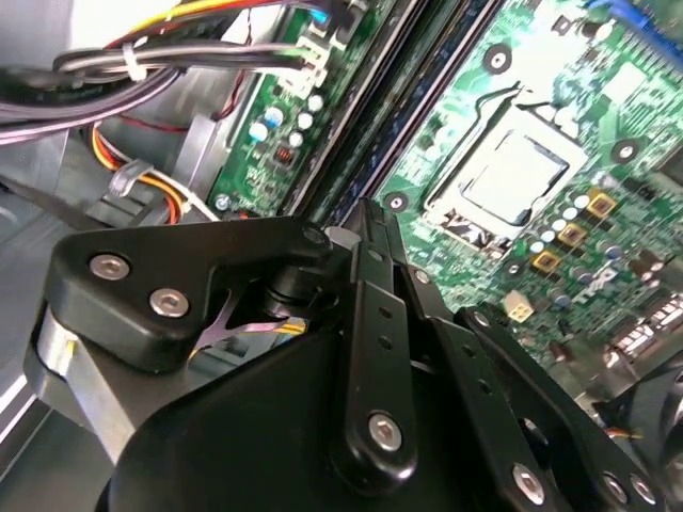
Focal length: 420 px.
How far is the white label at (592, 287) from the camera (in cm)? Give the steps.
Real span ≈ 2.6 cm
Edges: (576, 302), (613, 269)
Span in pixels = √((613 − 576)² + (302 − 269)²) = 50 px
Depth = focal length × real span / span in pixels = 420 × 2.6 / 50 = 21.8 cm
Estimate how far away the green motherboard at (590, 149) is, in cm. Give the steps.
Real span ≈ 13.6 cm
Edges: (486, 301), (658, 52)
Span in pixels = √((658 − 486)² + (301 − 52)²) = 303 px
Depth = focal length × real span / span in pixels = 420 × 13.6 / 303 = 18.9 cm
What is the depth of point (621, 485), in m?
0.081
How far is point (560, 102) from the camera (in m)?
0.181
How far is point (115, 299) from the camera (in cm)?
7.0
